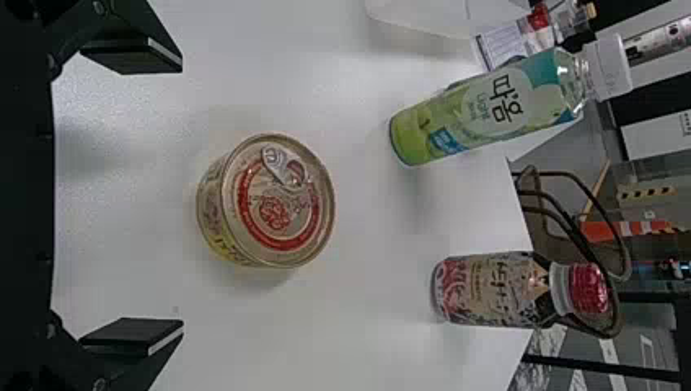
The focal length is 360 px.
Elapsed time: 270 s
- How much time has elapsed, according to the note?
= 270 seconds
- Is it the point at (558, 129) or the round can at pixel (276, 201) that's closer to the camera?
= round can at pixel (276, 201)
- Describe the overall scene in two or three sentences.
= A white table holds a round metal can with a pull tab and a couple of drink bottles, seen from a camera with dark gripper fingers at the left edge. Beyond the table is an indoor area with chair parts, an orange and white striped object and other clutter.
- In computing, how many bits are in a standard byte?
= Eight bits
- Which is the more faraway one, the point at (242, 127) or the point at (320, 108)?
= point at (320, 108)
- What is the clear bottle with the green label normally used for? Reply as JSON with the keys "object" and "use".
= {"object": "bottle with green label", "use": "holding a drink"}
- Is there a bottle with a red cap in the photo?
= Yes, there is a bottle with a red cap.
